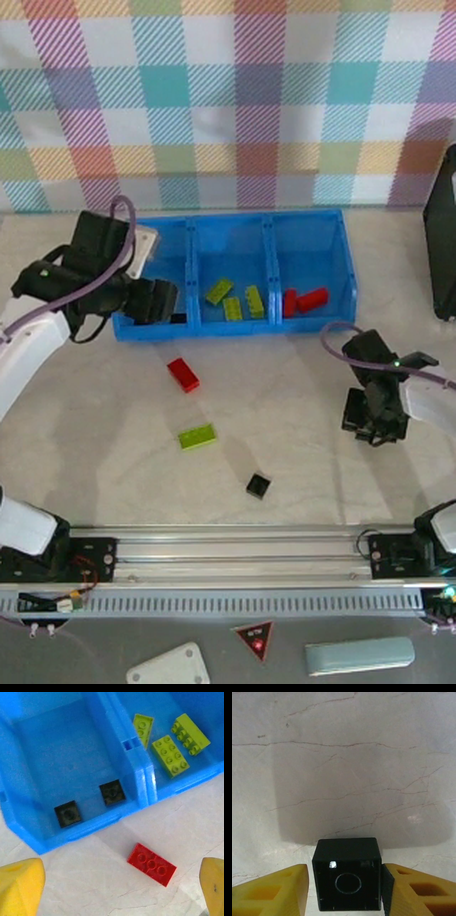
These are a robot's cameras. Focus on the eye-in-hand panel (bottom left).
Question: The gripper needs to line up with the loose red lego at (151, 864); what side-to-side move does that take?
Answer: Roughly 4.4 cm right for the loose red lego at (151, 864).

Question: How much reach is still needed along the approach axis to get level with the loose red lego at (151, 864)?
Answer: Something like 14.5 cm.

